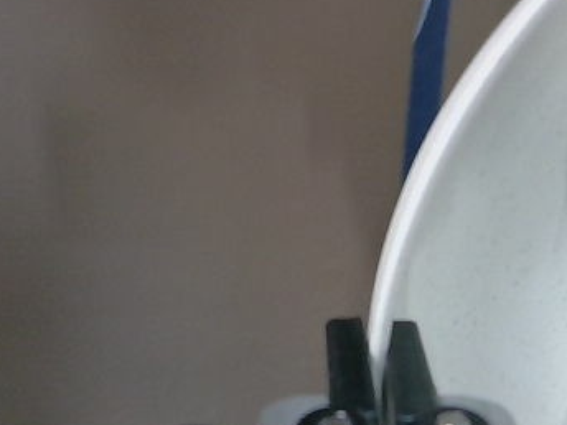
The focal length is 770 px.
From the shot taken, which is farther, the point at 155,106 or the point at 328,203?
the point at 328,203

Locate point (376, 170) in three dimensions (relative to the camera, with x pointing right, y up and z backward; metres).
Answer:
(0.026, 0.012, -0.210)

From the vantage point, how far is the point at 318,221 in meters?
0.210

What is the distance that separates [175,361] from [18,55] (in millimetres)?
90

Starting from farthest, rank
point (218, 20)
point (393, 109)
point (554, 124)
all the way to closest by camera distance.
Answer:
point (393, 109) > point (218, 20) > point (554, 124)

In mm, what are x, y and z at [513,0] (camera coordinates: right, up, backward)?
(62, 58, -205)

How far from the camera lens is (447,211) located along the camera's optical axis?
6.07 inches

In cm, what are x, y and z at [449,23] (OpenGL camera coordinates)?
(4.4, 5.0, -20.1)

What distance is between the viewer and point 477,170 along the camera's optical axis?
0.154m

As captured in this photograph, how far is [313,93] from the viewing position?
0.646 ft

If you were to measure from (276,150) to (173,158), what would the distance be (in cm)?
2.6

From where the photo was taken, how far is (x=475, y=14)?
20.3 cm

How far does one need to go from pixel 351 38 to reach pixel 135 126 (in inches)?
2.30

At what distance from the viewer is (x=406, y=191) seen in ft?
0.441

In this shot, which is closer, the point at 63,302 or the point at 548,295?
the point at 548,295

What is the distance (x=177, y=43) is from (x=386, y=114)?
59mm

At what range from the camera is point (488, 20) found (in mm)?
205

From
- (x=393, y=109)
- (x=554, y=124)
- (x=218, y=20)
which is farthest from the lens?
(x=393, y=109)

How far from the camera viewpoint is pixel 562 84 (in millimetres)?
153

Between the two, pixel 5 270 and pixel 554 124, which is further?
pixel 5 270

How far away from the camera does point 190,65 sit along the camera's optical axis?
18.5cm

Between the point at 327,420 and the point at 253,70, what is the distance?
0.102m

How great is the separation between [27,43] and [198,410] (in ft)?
0.359
